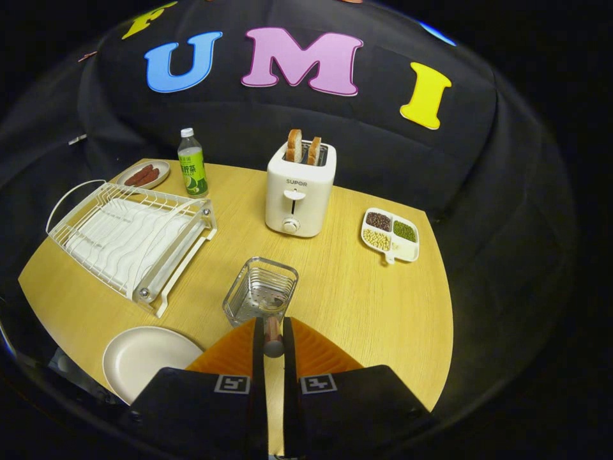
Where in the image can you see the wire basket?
(260, 289)

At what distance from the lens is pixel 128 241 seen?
0.322 m

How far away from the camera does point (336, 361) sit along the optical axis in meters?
0.084

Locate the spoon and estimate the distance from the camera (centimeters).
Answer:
(272, 337), 11.1 centimeters

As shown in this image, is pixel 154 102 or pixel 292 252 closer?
pixel 292 252

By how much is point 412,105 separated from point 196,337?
2.761 feet

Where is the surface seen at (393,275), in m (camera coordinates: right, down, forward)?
(0.177, 0.099, 0.384)

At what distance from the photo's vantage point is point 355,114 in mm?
536

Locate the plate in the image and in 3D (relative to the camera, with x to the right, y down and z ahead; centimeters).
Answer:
(143,358), at (-23.0, 21.7, 17.6)

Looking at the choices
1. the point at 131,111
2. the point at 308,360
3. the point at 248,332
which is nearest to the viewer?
the point at 308,360

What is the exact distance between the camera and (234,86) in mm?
476

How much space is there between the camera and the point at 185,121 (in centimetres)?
56.1

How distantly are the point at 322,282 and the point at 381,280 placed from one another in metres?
0.118

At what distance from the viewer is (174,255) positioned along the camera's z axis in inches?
12.68

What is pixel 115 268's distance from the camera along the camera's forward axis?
26.8 cm

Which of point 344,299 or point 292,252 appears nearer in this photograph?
point 344,299

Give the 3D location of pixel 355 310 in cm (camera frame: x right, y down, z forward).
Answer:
(8.6, 14.9, 31.7)

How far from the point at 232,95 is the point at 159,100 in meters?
0.310

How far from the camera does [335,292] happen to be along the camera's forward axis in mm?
340

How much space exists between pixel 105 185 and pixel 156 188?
0.567 ft
